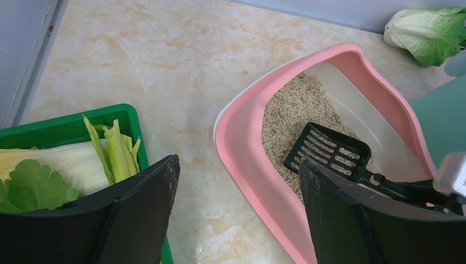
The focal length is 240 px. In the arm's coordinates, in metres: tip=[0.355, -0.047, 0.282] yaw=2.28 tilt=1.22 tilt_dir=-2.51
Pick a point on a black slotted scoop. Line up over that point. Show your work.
Black slotted scoop: at (334, 148)
Spot straight below the gripper: (206, 197)
Gap right in the picture ≈ 0.209 m
Gap up in the picture ≈ 0.078 m
Picture right, in the arm's axes = (cos(yaw), sin(yaw)) = (cos(2.28), sin(2.28)) = (-0.651, 0.759)
Picture up, in the arm's axes = (-sin(yaw), cos(yaw)) = (-0.759, -0.651)
Move = gap right · picture right + gap up · picture up = 0.209 · (-0.651, 0.759) + 0.078 · (-0.759, -0.651) = (-0.195, 0.108) m
Goal = tip + move = (0.355, -0.047) + (-0.195, 0.108) = (0.160, 0.061) m
Length of the move = √((-0.195)² + 0.108²) = 0.223 m
Lined up already (within 0.02 m)? 0.223 ≥ 0.02, so no
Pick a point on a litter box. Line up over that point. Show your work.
Litter box: at (392, 121)
Spot straight below the gripper: (206, 197)
Gap right in the picture ≈ 0.298 m
Gap up in the picture ≈ 0.118 m
Picture right, in the arm's axes = (cos(yaw), sin(yaw)) = (cos(2.28), sin(2.28)) = (-0.651, 0.759)
Picture up, in the arm's axes = (-sin(yaw), cos(yaw)) = (-0.759, -0.651)
Move = gap right · picture right + gap up · picture up = 0.298 · (-0.651, 0.759) + 0.118 · (-0.759, -0.651) = (-0.284, 0.149) m
Goal = tip + move = (0.355, -0.047) + (-0.284, 0.149) = (0.071, 0.102) m
Length of the move = √((-0.284)² + 0.149²) = 0.321 m
Lined up already (within 0.02 m)? 0.321 ≥ 0.02, so no
